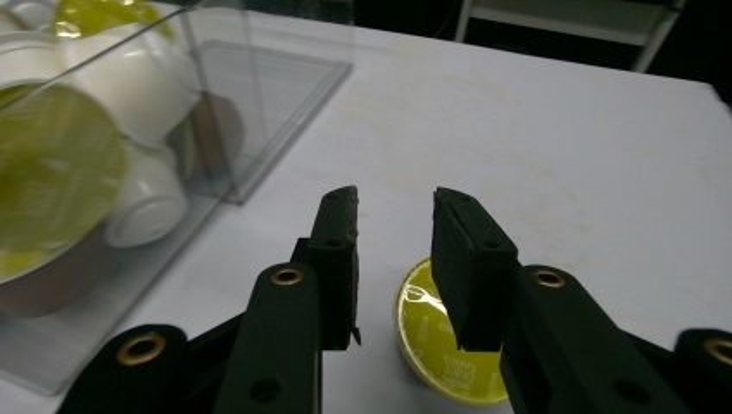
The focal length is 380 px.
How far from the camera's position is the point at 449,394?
140mm

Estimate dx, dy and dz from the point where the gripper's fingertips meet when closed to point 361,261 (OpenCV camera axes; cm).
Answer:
(-1.1, 2.2, 8.0)

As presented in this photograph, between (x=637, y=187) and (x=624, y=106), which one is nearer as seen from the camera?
(x=637, y=187)

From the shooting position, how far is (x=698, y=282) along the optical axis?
0.628ft

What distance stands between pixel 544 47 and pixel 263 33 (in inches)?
82.63

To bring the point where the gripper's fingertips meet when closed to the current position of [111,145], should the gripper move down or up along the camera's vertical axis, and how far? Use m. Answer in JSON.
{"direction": "up", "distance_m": 0.028}

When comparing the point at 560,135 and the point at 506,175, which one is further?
the point at 560,135

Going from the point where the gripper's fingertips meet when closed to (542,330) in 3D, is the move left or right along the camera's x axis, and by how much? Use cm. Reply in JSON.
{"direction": "right", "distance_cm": 2.0}

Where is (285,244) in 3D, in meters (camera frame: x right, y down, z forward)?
(-0.042, 0.020, 0.198)

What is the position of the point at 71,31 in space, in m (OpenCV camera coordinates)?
(-0.133, -0.079, 0.168)

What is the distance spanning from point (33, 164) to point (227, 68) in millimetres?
86

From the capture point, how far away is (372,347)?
162 mm

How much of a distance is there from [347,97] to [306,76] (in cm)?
6.0

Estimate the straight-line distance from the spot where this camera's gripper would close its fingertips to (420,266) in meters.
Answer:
0.070

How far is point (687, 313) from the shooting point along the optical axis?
0.586 feet

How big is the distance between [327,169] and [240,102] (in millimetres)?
71

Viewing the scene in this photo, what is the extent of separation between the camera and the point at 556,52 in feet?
6.207

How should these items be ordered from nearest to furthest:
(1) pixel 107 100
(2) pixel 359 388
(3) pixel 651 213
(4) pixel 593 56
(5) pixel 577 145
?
1. (1) pixel 107 100
2. (2) pixel 359 388
3. (3) pixel 651 213
4. (5) pixel 577 145
5. (4) pixel 593 56

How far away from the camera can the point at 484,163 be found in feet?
0.828

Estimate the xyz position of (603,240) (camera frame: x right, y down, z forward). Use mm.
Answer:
(133, 19, 208)

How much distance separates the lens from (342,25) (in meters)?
0.288

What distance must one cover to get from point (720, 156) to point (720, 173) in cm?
2.3

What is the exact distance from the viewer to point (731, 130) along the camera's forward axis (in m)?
0.292

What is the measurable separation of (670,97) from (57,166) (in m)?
0.427

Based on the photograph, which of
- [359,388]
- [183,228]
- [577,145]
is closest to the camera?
[359,388]

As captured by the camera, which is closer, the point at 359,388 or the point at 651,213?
the point at 359,388

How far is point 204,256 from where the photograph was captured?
0.191 m
